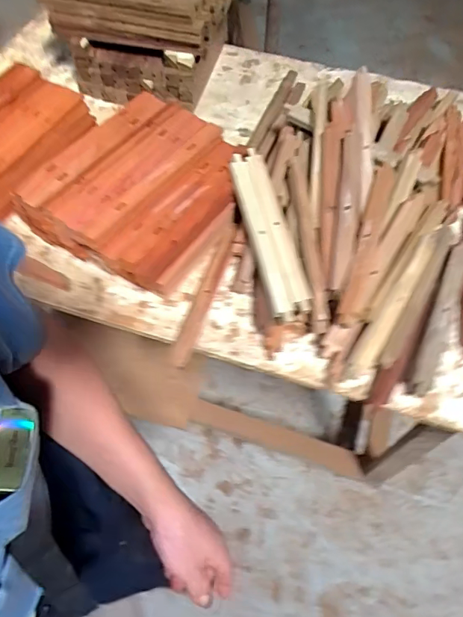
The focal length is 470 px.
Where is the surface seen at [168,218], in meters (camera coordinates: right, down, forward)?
(-0.102, -0.146, 0.766)

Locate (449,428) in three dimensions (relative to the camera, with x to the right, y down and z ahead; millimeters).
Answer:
(329, 180, 711)

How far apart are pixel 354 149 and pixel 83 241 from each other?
0.474 m

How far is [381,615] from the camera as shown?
118.7cm

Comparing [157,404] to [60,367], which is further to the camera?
[157,404]

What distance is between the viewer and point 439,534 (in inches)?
50.99

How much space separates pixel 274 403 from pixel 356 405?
0.251m

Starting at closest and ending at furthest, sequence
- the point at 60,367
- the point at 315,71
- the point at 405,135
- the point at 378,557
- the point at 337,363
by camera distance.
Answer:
the point at 60,367 < the point at 337,363 < the point at 405,135 < the point at 315,71 < the point at 378,557

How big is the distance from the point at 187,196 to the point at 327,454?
0.773 metres

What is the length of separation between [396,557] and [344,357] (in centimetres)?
84.7

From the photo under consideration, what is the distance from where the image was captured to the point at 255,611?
1182mm

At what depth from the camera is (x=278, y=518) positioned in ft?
4.271

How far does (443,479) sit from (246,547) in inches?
23.59

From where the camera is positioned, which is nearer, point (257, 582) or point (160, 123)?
point (160, 123)

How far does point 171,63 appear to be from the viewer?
3.168 ft

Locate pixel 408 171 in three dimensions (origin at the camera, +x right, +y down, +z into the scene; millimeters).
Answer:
(305, -237, 816)

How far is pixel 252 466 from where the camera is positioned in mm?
1371

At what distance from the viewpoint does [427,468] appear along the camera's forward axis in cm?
136.7

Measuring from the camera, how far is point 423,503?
1335 mm

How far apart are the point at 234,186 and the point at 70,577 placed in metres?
0.606

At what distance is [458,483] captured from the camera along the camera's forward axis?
4.460ft

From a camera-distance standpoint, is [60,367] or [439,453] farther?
[439,453]

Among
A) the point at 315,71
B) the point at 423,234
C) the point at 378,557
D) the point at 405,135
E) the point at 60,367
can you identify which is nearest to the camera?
the point at 60,367
